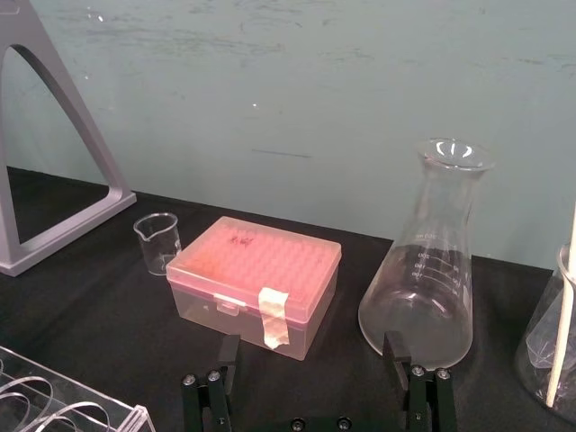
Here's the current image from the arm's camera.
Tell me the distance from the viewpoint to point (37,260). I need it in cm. 35.3 cm
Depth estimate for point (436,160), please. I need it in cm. 19.9 cm
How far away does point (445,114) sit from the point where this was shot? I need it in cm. 54.6 cm
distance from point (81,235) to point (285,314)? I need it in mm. 287 mm
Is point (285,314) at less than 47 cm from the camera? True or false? True
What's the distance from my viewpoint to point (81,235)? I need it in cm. 39.8 cm
